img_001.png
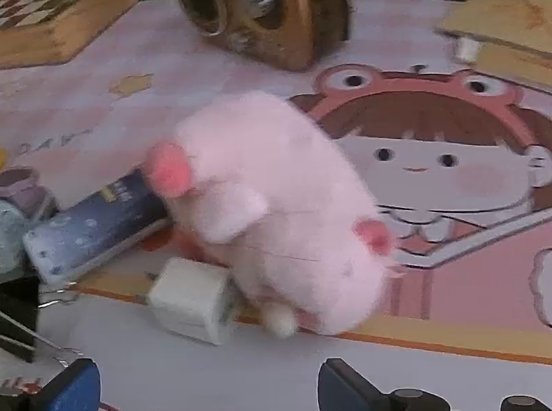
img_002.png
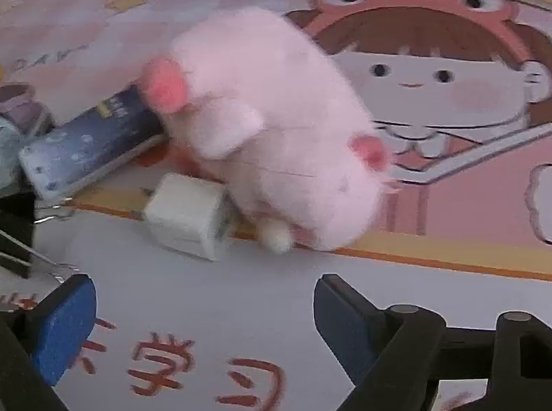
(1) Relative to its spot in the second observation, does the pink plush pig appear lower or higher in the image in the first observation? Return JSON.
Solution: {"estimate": "lower"}
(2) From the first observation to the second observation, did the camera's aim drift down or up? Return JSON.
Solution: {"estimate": "down"}
